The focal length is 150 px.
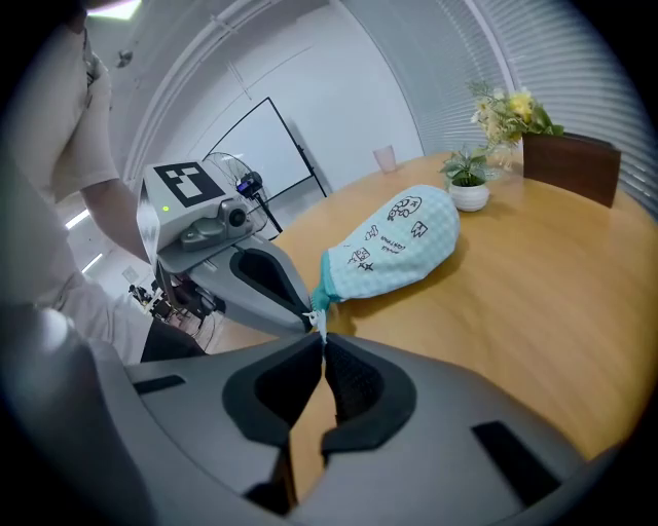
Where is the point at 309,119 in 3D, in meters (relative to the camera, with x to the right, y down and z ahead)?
(-0.229, -1.573, 1.349)

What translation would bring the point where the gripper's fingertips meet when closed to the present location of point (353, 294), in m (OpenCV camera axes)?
(0.031, -0.020, 0.056)

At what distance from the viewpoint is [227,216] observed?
0.374 ft

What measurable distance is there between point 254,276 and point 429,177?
0.494 meters

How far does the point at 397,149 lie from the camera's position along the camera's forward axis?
1406mm

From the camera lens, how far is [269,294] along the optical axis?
118 millimetres

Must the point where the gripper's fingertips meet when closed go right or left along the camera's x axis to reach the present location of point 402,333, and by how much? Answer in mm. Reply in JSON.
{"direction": "right", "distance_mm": 72}

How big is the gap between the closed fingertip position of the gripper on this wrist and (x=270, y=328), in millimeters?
40

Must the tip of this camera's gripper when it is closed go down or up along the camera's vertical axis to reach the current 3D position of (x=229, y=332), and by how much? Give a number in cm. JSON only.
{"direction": "down", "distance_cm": 7.6}

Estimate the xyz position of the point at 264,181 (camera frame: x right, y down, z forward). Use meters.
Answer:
(-0.755, -0.934, 1.589)

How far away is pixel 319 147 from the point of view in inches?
60.53

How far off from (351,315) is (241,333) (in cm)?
19.2

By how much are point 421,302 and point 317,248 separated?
23.9 centimetres

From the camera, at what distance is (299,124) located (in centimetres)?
139.7

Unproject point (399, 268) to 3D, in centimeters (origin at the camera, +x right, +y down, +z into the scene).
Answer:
(7.2, 0.6, 15.5)

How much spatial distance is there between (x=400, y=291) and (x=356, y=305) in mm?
53

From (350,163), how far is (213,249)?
6.231 ft

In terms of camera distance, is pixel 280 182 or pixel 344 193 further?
pixel 280 182

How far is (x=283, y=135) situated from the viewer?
1.267m

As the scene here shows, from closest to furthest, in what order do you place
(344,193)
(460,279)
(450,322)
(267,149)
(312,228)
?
(450,322)
(460,279)
(312,228)
(344,193)
(267,149)

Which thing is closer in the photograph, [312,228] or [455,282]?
[455,282]

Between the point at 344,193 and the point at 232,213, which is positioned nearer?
the point at 232,213

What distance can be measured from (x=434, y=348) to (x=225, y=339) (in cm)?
31.3

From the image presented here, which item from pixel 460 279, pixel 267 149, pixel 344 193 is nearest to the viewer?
pixel 460 279

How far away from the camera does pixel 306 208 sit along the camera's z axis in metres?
1.962

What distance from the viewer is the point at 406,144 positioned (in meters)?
1.345

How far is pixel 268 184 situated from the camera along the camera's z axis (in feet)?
5.273
